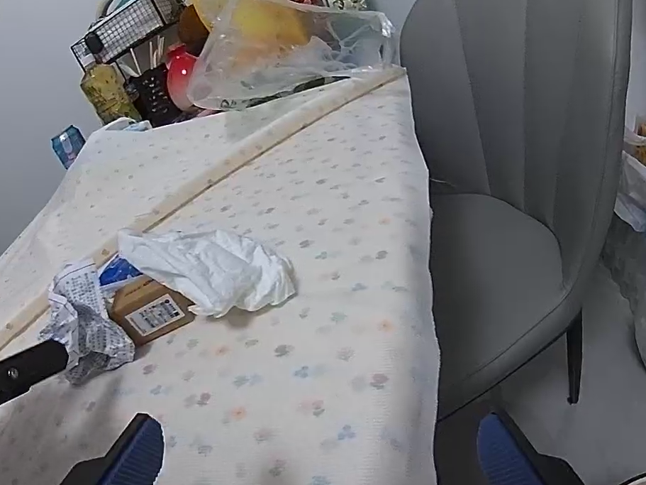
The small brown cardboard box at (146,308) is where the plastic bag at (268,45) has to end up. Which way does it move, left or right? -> left
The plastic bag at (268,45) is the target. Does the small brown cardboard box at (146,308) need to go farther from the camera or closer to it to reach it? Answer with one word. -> farther
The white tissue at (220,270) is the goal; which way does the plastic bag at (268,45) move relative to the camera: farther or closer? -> closer
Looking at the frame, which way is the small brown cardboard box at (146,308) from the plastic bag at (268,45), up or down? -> down
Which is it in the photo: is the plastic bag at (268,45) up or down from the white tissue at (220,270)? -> up
